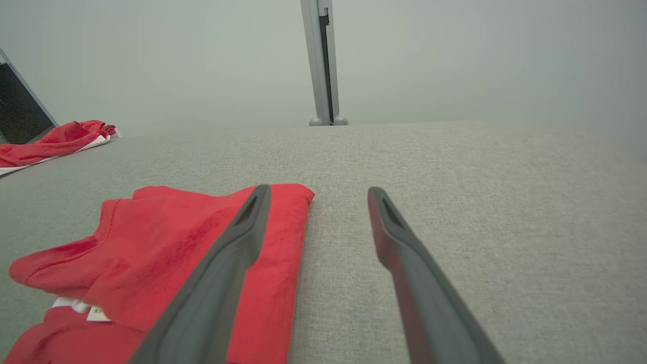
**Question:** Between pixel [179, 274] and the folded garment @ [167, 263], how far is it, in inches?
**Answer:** approx. 0.5 inches

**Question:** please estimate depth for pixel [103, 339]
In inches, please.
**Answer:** approx. 6.2 inches

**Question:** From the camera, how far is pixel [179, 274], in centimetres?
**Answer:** approx. 16.3 centimetres

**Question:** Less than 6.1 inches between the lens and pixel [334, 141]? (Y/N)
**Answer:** N

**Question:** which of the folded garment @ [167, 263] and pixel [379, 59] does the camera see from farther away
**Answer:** pixel [379, 59]

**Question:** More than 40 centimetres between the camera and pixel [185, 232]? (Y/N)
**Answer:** N

